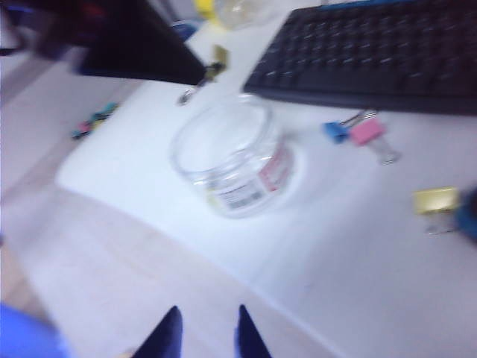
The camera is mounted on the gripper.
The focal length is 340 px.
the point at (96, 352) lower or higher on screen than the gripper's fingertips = lower
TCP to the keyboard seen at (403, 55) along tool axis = 10 in
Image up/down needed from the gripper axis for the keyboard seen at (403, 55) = up
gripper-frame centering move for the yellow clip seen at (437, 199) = right: 6 in, then down: 2 in
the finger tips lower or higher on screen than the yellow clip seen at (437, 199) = lower
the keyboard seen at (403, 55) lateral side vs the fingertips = right
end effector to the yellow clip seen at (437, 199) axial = 5 in
